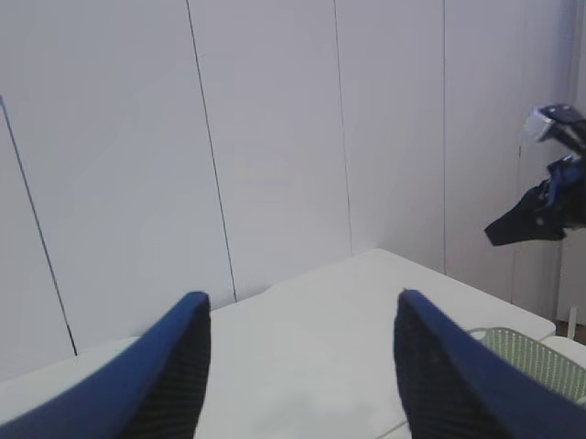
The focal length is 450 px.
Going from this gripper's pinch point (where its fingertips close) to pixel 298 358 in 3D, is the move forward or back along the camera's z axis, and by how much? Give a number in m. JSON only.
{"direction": "forward", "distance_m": 0.819}

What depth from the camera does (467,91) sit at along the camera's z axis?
1.465 meters

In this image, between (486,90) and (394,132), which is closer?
(394,132)

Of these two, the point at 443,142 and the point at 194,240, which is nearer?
the point at 194,240

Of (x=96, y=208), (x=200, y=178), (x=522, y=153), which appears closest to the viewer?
(x=96, y=208)

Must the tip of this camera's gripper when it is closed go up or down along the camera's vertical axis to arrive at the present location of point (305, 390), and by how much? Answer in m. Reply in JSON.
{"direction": "down", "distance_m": 0.316}

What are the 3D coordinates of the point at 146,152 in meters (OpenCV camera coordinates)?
(-0.331, -0.116, 1.011)

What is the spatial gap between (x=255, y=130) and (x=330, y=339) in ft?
1.750

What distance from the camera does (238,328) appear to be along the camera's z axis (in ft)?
3.523

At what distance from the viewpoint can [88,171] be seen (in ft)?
3.158

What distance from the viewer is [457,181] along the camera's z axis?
1549 mm

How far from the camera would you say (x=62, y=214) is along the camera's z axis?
0.958 meters

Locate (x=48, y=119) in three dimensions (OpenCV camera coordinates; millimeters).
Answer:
(-488, -168, 902)

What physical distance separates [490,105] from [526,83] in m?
0.193

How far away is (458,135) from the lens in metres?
1.496

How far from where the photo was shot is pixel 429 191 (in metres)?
1.494

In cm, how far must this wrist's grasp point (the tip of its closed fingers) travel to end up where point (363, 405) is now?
75.2

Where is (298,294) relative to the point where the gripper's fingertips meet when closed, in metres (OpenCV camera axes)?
(0.008, 0.210, 1.088)

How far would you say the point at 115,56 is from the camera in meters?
0.934

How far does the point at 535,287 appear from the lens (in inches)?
77.48

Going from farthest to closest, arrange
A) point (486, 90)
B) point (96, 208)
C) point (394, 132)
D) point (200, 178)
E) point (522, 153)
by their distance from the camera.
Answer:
1. point (522, 153)
2. point (486, 90)
3. point (394, 132)
4. point (200, 178)
5. point (96, 208)

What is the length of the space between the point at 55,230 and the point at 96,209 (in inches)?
3.55

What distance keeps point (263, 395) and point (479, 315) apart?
51.9cm

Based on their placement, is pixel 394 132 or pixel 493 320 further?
pixel 394 132

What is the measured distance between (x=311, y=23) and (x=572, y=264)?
5.106 ft

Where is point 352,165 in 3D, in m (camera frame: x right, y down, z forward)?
(0.168, -0.113, 1.307)

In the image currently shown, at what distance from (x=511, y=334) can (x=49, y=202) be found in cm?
94.7
